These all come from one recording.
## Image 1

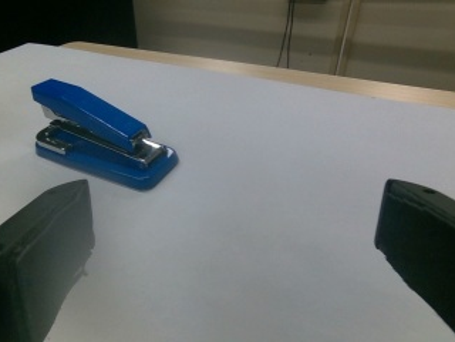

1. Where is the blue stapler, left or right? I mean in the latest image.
left
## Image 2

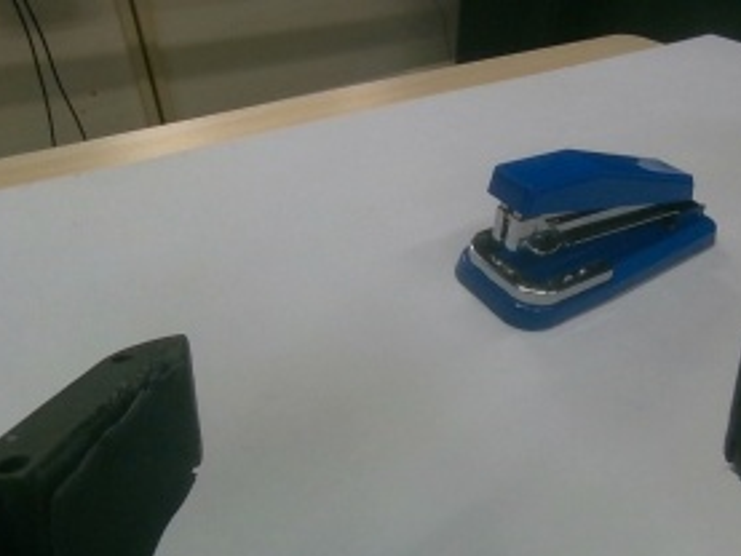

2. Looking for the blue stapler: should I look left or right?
right
